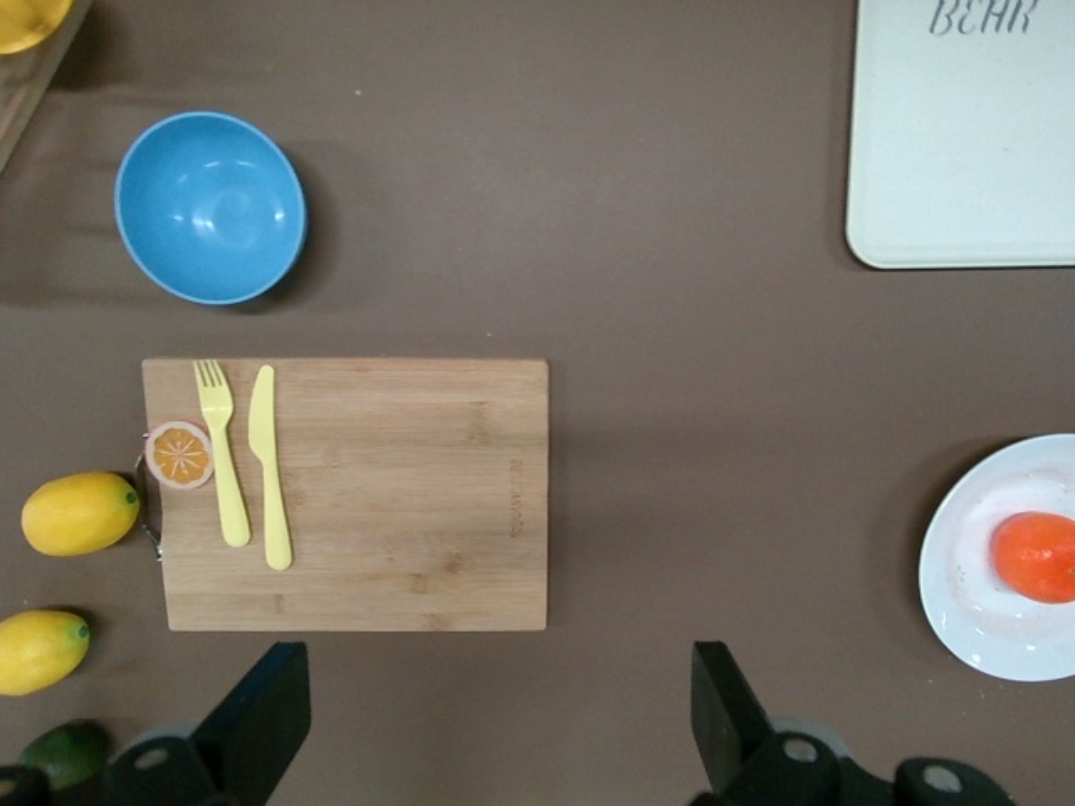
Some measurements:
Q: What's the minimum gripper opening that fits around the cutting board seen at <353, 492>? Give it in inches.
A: about 9.3 in
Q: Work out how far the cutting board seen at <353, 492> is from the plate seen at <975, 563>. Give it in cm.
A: about 55.3 cm
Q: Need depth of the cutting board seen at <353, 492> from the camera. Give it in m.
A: about 0.544 m
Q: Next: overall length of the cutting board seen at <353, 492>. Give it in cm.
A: about 33.9 cm
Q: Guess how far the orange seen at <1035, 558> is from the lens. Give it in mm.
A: about 537 mm
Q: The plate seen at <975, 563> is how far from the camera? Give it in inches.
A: about 22.9 in
